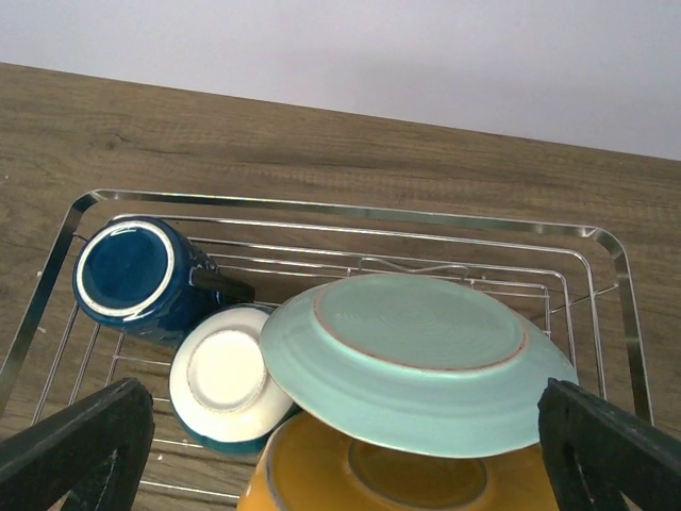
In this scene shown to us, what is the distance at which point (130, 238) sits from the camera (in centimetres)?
29.7

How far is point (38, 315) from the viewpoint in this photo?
0.952ft

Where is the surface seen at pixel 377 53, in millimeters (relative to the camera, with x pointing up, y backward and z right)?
(189, -387, 36)

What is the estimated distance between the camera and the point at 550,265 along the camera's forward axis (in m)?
0.390

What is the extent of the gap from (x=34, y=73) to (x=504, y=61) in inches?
22.00

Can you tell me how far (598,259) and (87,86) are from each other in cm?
60.7

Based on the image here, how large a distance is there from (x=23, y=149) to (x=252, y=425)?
0.438 m

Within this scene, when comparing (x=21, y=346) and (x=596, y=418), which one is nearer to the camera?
(x=596, y=418)

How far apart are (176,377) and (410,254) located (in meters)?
0.231

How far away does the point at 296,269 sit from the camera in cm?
40.3

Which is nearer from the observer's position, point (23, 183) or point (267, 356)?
point (267, 356)

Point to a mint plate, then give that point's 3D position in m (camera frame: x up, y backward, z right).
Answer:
(415, 361), at (-0.055, -0.215, 0.040)

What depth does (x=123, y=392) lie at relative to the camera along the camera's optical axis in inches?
3.29

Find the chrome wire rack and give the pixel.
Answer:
(318,208)

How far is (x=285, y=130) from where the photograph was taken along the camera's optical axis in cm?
46.7

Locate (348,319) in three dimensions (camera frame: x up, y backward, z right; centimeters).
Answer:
(-3.8, -24.5, 0.6)

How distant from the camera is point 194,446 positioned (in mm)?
349

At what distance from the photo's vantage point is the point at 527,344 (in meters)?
0.236

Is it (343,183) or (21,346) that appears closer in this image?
(21,346)
